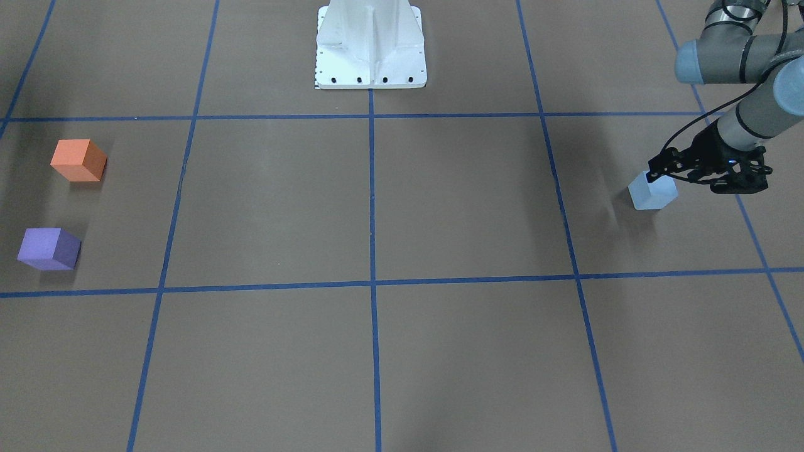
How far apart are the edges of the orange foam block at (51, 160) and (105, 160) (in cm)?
8.7
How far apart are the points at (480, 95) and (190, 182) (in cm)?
68.2
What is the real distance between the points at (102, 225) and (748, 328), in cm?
127.5
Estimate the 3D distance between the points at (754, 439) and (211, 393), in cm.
94.3
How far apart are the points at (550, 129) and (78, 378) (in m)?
1.063
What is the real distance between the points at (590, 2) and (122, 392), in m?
1.405
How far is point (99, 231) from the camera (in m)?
0.848
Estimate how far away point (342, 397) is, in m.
0.750
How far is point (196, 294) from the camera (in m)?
0.811
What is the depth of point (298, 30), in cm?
109.7
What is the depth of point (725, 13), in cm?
71.8
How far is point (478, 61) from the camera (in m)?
1.081
